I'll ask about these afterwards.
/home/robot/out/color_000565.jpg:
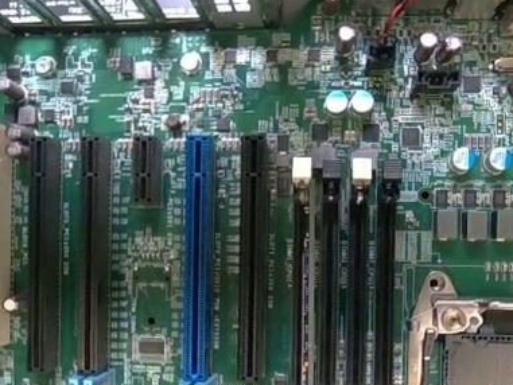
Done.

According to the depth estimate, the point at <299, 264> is 20 centimetres from the camera.
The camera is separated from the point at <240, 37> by 21 centimetres.
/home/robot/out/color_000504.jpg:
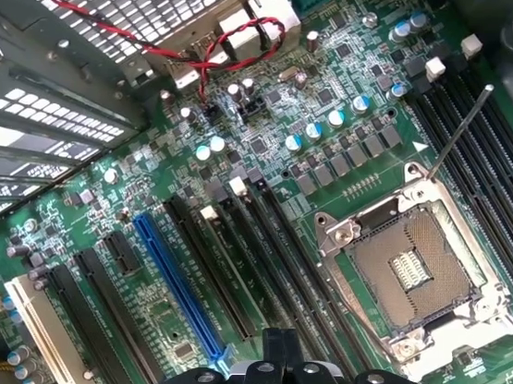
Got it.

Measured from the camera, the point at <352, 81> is 20 centimetres away.
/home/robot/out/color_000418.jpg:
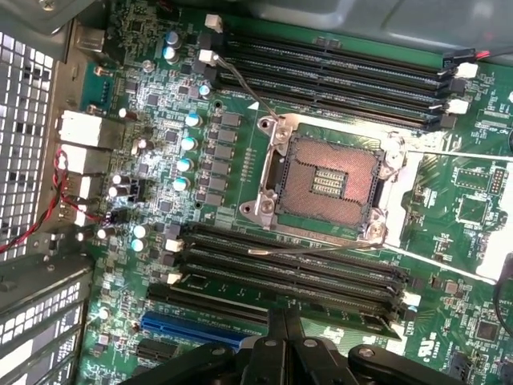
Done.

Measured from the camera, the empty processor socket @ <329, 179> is 20 centimetres away.
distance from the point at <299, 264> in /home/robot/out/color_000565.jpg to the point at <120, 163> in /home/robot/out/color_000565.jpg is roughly 8 centimetres
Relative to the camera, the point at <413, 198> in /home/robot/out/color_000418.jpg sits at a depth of 20 centimetres.
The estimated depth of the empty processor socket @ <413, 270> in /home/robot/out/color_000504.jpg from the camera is 20 centimetres.
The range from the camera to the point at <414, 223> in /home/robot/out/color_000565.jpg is 20 centimetres.
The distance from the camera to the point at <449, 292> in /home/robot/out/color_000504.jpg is 20 centimetres.
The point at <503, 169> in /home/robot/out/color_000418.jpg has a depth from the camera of 19 centimetres.
